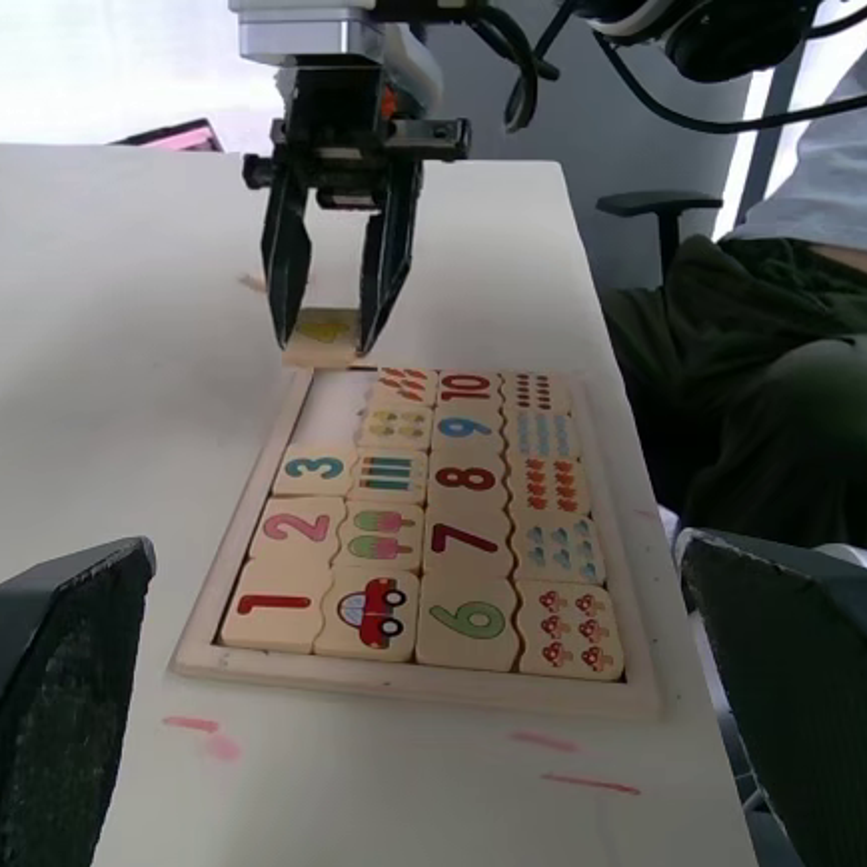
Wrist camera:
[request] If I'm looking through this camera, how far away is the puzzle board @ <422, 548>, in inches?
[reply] 10.0in.
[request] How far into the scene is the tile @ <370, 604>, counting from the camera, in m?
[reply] 0.232m.
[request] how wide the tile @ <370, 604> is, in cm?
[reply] 2.7cm.
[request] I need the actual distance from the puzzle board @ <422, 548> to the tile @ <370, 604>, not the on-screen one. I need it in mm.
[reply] 32mm.
